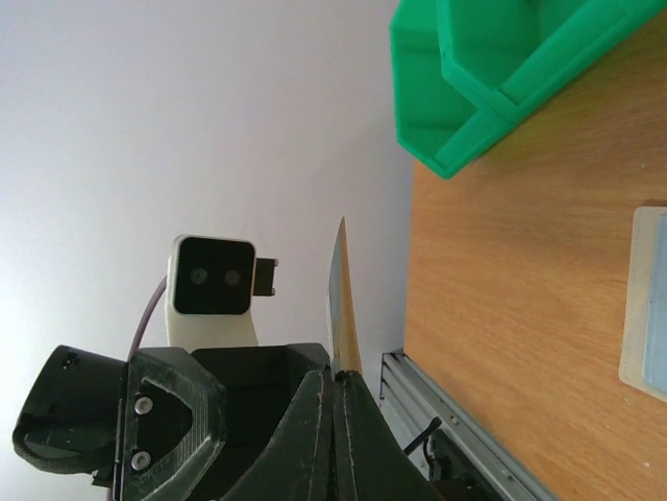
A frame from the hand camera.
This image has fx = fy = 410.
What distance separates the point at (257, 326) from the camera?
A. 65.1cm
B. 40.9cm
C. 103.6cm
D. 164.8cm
A.
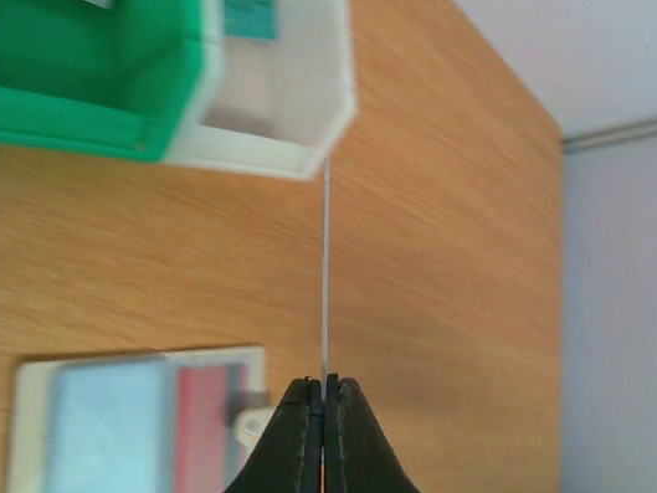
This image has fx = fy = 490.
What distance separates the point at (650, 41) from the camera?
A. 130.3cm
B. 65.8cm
B.
